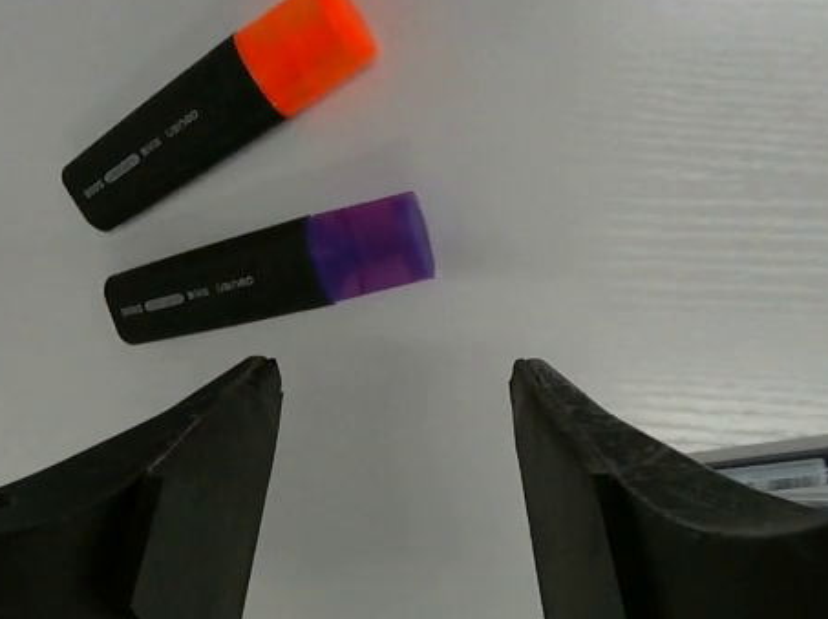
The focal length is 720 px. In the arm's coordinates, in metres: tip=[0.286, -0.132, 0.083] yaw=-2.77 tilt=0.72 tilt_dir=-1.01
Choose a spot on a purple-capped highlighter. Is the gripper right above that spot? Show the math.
Purple-capped highlighter: at (322, 260)
Going straight down, the gripper lands at: (435, 305)
Error right in the image ≈ -0.029 m
Error up in the image ≈ 0.016 m
Image right, in the arm's axes = (cos(yaw), sin(yaw)) = (cos(-2.77), sin(-2.77)) = (-0.932, -0.363)
Image up, in the arm's axes = (-sin(yaw), cos(yaw)) = (0.363, -0.932)
Move = error right · image right + error up · image up = -0.029 · (-0.932, -0.363) + 0.016 · (0.363, -0.932) = (0.033, -0.004) m
Target = tip + move = (0.286, -0.132) + (0.033, -0.004) = (0.319, -0.136) m
Length of the move = √(0.033² + (-0.004)²) = 0.033 m
Lined up (within 0.02 m)? 0.033 ≥ 0.02, so no
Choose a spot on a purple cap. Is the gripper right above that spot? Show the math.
Purple cap: at (366, 247)
Going straight down, the gripper lands at: (435, 305)
Error right in the image ≈ -0.017 m
Error up in the image ≈ 0.020 m
Image right, in the arm's axes = (cos(yaw), sin(yaw)) = (cos(-2.77), sin(-2.77)) = (-0.932, -0.363)
Image up, in the arm's axes = (-sin(yaw), cos(yaw)) = (0.363, -0.932)
Move = error right · image right + error up · image up = -0.017 · (-0.932, -0.363) + 0.020 · (0.363, -0.932) = (0.023, -0.012) m
Target = tip + move = (0.286, -0.132) + (0.023, -0.012) = (0.309, -0.144) m
Length of the move = √(0.023² + (-0.012)²) = 0.026 m
Lined up (within 0.02 m)? 0.026 ≥ 0.02, so no
